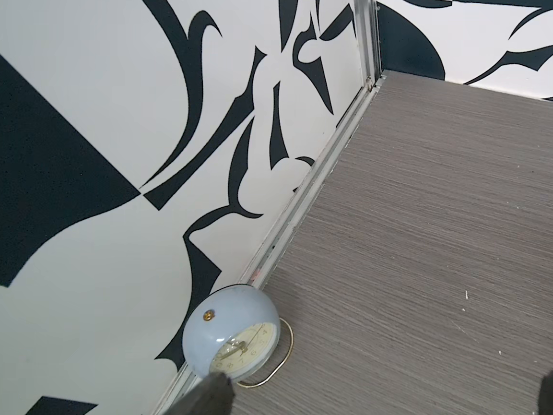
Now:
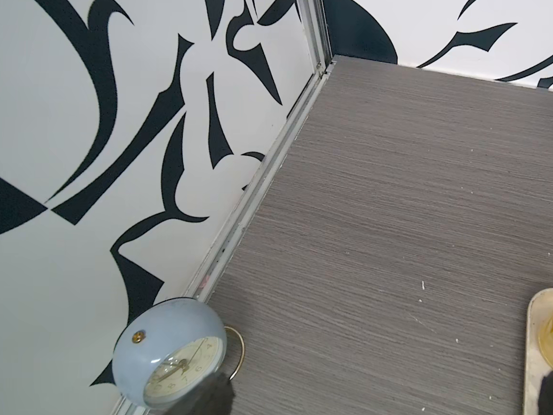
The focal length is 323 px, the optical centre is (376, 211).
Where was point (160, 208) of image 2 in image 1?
[225, 202]
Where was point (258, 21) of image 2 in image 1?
[320, 36]
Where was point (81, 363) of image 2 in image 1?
[146, 338]
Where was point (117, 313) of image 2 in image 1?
[181, 295]
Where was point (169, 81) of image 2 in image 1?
[244, 87]
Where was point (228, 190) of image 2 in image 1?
[281, 191]
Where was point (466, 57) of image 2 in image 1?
[514, 75]
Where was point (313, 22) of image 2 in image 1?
[367, 39]
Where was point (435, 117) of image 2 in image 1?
[481, 132]
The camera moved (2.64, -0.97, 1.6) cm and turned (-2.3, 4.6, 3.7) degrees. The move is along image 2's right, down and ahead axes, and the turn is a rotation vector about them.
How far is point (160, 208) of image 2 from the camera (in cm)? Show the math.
In image 1: (225, 202)
Lens distortion: small
Corrected for the turn = (225, 202) rotated by (2.3, -4.6, -3.7) degrees = (191, 199)
Parallax in x = 191 − 160 = 31 px
Pixels from centre = 191 − 376 = -185 px
Depth = (focal length × move right − pixels from centre × move ahead) / parallax = (323 × 2.64 − (-185) × 1.6) / 31 = (852.72 − (-296)) / 31 = 1148.72 / 31 = 37.1 cm
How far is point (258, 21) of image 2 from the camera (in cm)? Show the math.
In image 1: (320, 36)
Lens distortion: small, but non-square pixels can throw off triangulation
Estimated depth ≈ 45.9 cm
